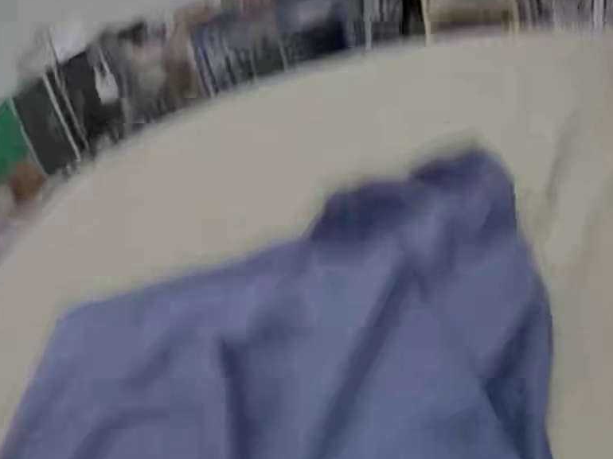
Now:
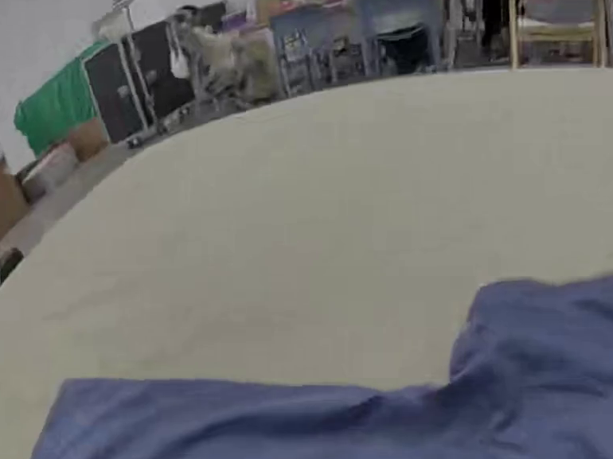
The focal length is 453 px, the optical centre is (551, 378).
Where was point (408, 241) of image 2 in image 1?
[286, 206]
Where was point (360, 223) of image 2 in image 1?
[250, 199]
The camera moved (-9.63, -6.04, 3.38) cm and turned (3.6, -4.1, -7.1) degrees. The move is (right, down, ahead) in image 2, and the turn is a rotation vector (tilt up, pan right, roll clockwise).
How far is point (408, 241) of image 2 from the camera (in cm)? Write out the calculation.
In image 1: (286, 206)
Lens distortion: too large to triangulate
Depth by eye ≈ 42.1 cm
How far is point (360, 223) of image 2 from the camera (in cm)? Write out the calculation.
In image 1: (250, 199)
Lens distortion: too large to triangulate
Depth by eye ≈ 45.1 cm
